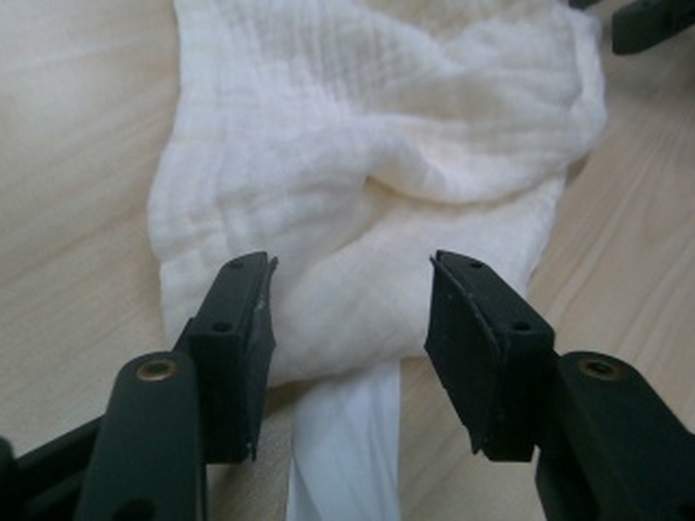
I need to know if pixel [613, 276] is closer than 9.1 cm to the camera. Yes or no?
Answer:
No.
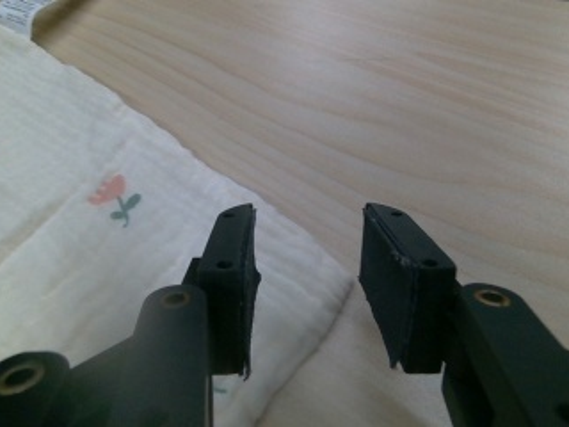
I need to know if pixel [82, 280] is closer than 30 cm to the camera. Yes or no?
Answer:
Yes.
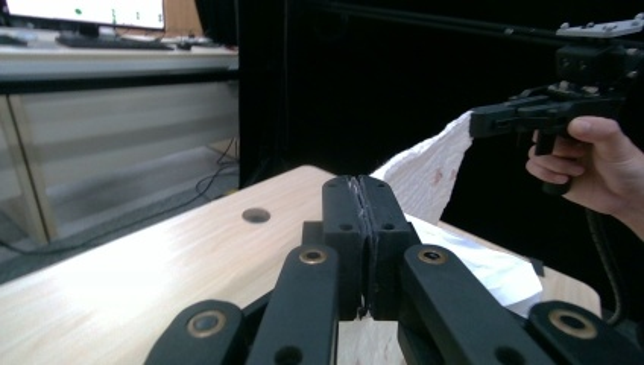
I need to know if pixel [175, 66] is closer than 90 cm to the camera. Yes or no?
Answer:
No.
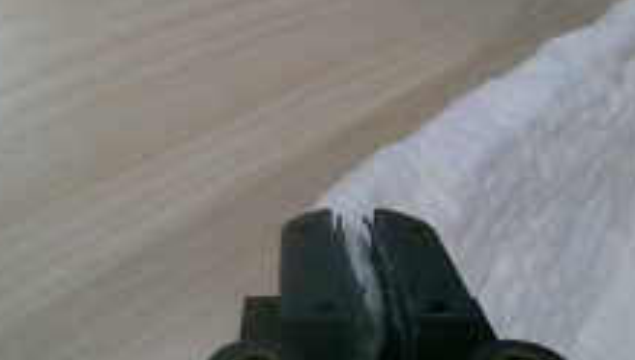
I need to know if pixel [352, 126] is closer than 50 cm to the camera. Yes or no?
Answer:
Yes.
